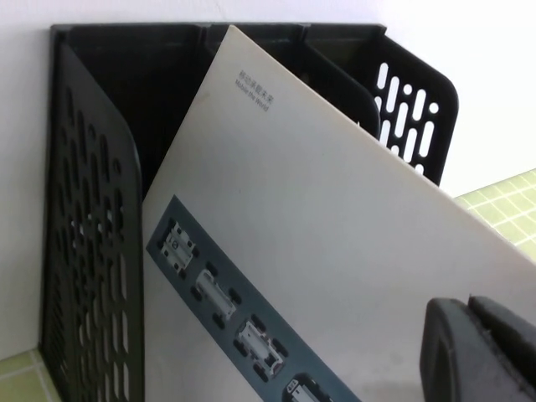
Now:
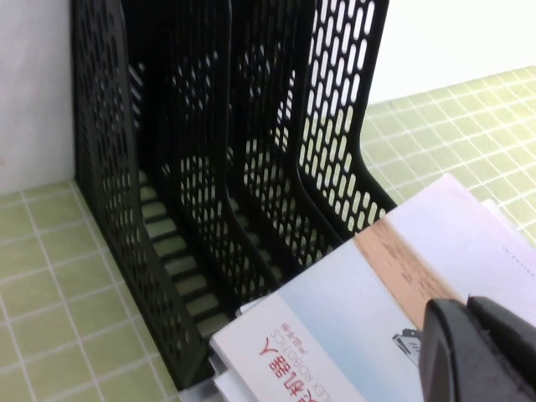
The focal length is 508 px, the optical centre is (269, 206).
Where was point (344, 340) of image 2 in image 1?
out of view
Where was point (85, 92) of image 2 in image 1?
[63, 249]
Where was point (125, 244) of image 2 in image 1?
out of view
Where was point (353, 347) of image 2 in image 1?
out of view
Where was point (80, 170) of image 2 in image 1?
[48, 341]
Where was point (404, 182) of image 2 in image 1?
hidden
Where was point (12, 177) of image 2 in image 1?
out of view
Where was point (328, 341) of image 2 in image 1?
out of view
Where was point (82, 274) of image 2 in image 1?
out of view
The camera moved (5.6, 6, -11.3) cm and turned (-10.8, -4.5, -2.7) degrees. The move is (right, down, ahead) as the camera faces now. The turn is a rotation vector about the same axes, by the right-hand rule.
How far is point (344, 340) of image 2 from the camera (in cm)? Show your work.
In image 1: out of view, so can't triangulate
Estimated depth ≈ 36.3 cm
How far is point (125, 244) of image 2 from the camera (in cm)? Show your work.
In image 1: out of view, so can't triangulate
Estimated depth ≈ 50.0 cm
